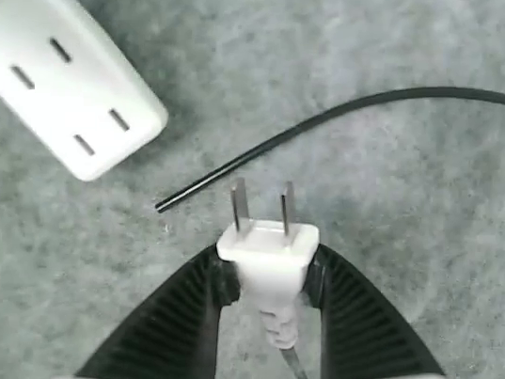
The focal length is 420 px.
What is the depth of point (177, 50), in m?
0.133
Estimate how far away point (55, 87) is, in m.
0.111
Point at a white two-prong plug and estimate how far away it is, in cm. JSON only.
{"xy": [269, 248], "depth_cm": 11.6}
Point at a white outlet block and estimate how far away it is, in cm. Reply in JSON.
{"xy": [70, 74], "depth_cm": 11.1}
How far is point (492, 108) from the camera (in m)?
0.157
